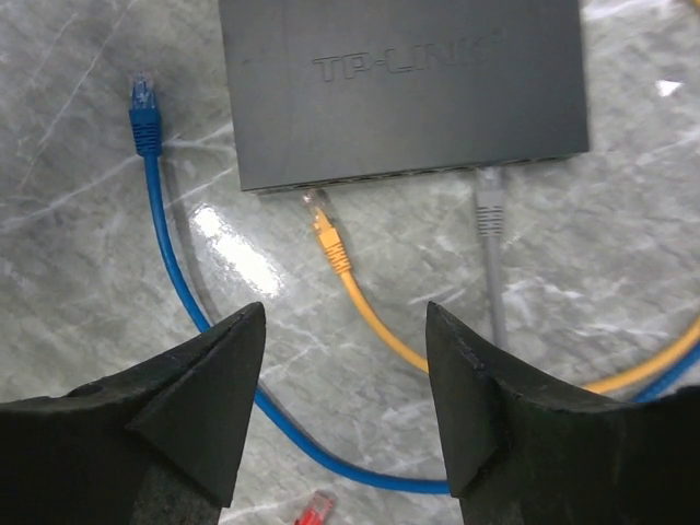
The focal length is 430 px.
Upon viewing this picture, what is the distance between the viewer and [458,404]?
9.8 cm

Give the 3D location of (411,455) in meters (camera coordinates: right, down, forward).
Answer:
(0.029, 0.105, 0.231)

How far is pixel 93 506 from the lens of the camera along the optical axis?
2.39 inches

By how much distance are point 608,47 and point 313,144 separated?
152mm

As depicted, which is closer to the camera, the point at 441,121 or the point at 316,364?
the point at 441,121

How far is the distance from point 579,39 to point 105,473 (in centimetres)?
22.0

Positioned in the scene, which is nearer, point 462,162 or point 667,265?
point 462,162

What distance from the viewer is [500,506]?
75mm

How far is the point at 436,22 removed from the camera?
7.38 inches

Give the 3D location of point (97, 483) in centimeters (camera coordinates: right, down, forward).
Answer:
(-3.7, 3.2, 6.0)

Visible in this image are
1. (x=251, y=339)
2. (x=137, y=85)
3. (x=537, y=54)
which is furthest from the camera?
(x=137, y=85)

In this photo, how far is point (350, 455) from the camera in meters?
0.233

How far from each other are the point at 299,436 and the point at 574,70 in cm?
22.1

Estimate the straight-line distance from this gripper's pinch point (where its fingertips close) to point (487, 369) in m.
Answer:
0.070

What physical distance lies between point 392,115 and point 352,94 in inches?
0.79

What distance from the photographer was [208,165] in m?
0.224

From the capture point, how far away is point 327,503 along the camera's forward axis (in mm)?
231

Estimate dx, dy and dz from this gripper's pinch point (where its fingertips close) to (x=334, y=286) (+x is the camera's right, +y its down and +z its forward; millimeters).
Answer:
(-7, -5, 77)

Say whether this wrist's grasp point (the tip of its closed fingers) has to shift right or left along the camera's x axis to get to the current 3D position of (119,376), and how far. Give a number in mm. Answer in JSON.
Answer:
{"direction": "left", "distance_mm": 43}

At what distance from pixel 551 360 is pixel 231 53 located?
217 millimetres

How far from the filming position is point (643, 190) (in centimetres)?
21.2

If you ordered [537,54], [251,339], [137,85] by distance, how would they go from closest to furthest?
[251,339] < [537,54] < [137,85]

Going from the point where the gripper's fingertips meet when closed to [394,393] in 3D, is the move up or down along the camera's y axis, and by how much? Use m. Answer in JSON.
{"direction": "down", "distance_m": 0.052}

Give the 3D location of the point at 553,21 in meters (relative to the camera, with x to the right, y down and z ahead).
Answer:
(0.085, -0.103, 0.185)

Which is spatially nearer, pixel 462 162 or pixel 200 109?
pixel 462 162

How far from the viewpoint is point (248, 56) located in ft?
0.635

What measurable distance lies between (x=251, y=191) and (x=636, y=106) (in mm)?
192
